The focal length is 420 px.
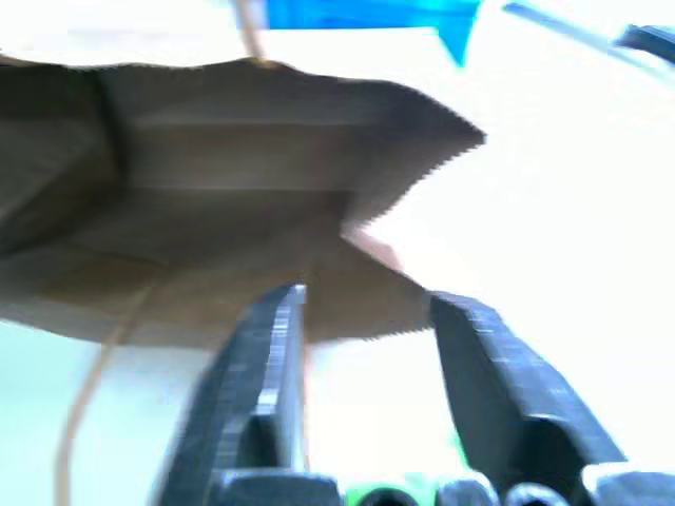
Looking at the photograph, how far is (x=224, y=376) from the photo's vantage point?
6.3cm

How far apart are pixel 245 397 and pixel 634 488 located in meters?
0.053

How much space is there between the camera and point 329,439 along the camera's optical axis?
0.174m

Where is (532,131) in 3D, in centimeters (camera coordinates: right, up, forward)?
(15.3, 9.3, 31.5)

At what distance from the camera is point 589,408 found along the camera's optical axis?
61mm

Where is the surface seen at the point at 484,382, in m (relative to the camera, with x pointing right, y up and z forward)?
(0.026, -0.022, 0.070)

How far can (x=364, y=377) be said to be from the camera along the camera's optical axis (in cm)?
18.9

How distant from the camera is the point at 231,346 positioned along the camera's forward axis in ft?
0.228

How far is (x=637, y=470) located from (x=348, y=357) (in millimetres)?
147

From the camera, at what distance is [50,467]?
16.3 cm

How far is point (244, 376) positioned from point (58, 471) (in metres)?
0.153

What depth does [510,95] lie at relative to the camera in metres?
0.351

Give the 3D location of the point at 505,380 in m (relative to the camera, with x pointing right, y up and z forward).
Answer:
(0.027, -0.020, 0.065)

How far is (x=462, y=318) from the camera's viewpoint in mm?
79

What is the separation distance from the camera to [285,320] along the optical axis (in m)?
0.076
